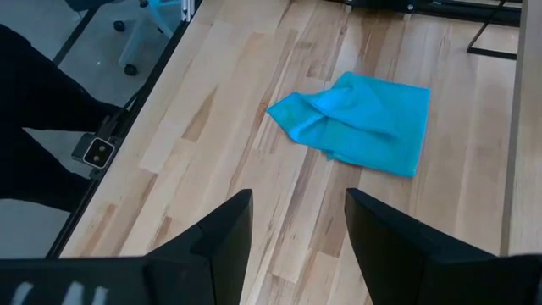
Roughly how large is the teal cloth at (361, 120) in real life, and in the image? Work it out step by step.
Real size ≈ 22.8 cm
Edges: (279, 102), (423, 134)
Size in the image = √((423 − 279)² + (134 − 102)²) = 148 px
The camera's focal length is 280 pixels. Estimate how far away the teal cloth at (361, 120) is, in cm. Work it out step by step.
Distance = focal length × real size ÷ size in the image = 280 × 22.8 ÷ 148 = 43.1 cm
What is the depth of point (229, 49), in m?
0.53
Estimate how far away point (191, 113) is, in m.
0.49
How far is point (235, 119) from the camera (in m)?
0.47
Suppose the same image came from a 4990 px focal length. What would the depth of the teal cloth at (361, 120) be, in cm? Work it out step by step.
Distance = focal length × real size ÷ size in the image = 4990 × 22.8 ÷ 148 = 768.7 cm
